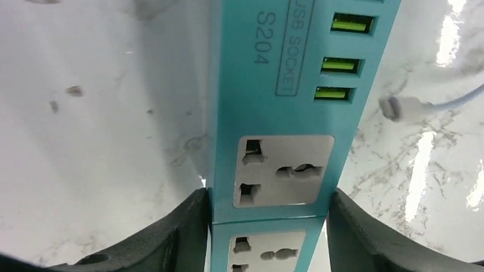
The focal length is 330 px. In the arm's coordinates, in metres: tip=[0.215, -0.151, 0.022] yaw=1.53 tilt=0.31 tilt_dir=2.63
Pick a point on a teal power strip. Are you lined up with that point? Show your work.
Teal power strip: at (284, 79)
Going straight down, the gripper lands at: (269, 197)
Offset right in the image ≈ 0.002 m
Offset up in the image ≈ 0.064 m
Image right, in the arm's axes = (cos(yaw), sin(yaw)) = (cos(1.53), sin(1.53)) = (0.041, 0.999)
Image up, in the arm's axes = (-sin(yaw), cos(yaw)) = (-0.999, 0.041)
Move = offset right × image right + offset up × image up = 0.002 × (0.041, 0.999) + 0.064 × (-0.999, 0.041) = (-0.064, 0.005) m
Goal = tip + move = (0.215, -0.151) + (-0.064, 0.005) = (0.151, -0.146) m
Distance to move = √((-0.064)² + 0.005²) = 0.064 m
Lined up (within 0.02 m)? 0.064 ≥ 0.02, so no
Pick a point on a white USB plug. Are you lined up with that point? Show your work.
White USB plug: at (390, 106)
Going straight down, the gripper lands at: (269, 197)
Offset right in the image ≈ 0.059 m
Offset up in the image ≈ 0.034 m
Image right, in the arm's axes = (cos(yaw), sin(yaw)) = (cos(1.53), sin(1.53)) = (0.041, 0.999)
Image up, in the arm's axes = (-sin(yaw), cos(yaw)) = (-0.999, 0.041)
Move = offset right × image right + offset up × image up = 0.059 × (0.041, 0.999) + 0.034 × (-0.999, 0.041) = (-0.032, 0.060) m
Goal = tip + move = (0.215, -0.151) + (-0.032, 0.060) = (0.183, -0.091) m
Distance to move = √((-0.032)² + 0.060²) = 0.068 m
Lined up (within 0.02 m)? 0.068 ≥ 0.02, so no
